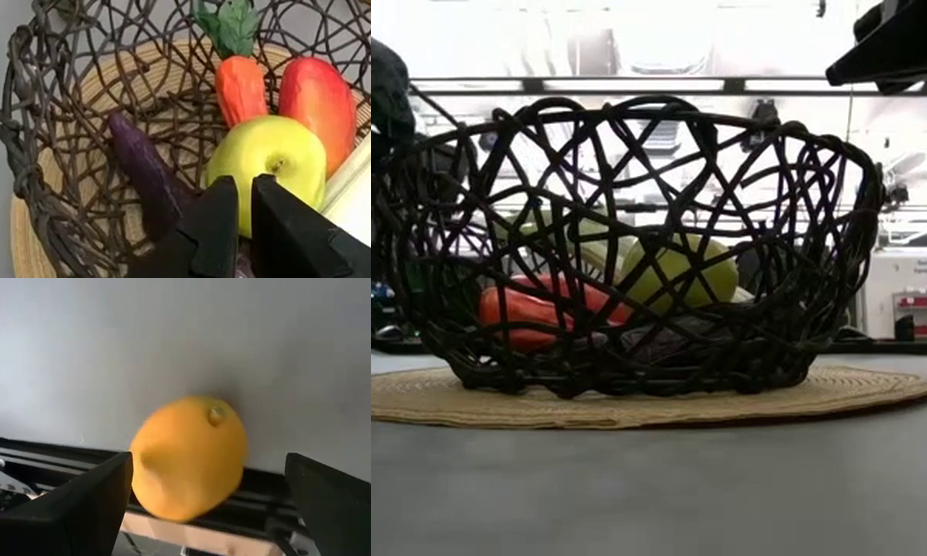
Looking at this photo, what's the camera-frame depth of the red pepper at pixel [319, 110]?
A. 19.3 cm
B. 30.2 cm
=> B
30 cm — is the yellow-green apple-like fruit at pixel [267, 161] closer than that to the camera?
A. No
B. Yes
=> B
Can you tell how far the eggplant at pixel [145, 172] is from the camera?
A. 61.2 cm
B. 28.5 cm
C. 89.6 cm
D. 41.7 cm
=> B
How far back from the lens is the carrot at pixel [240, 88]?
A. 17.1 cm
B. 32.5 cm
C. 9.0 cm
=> B
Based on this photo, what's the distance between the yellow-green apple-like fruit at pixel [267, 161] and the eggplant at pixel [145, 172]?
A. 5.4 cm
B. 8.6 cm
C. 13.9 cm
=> B
